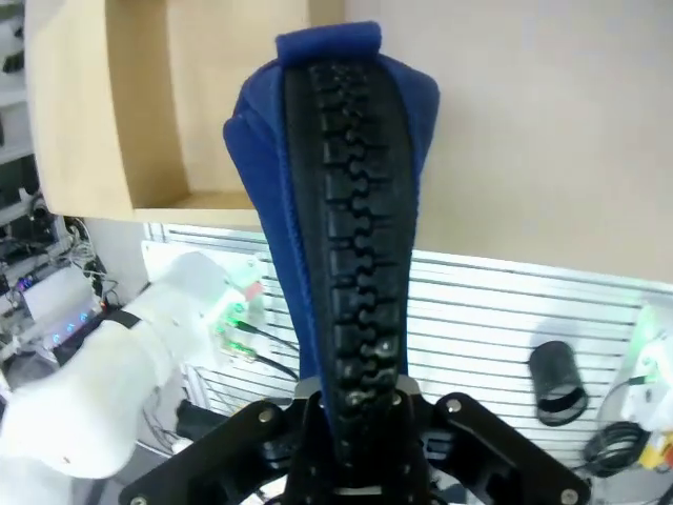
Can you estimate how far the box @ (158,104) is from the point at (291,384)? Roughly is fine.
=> roughly 0.51m
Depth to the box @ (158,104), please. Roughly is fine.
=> Roughly 0.32m.
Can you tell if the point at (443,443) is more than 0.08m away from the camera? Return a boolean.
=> true
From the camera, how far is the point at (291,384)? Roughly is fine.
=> About 0.66m.
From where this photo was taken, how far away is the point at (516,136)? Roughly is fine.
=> The camera is 0.27m from the point at (516,136).
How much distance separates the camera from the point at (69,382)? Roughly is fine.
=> About 0.30m from the camera.
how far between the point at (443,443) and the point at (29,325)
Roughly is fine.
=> Roughly 2.26m.
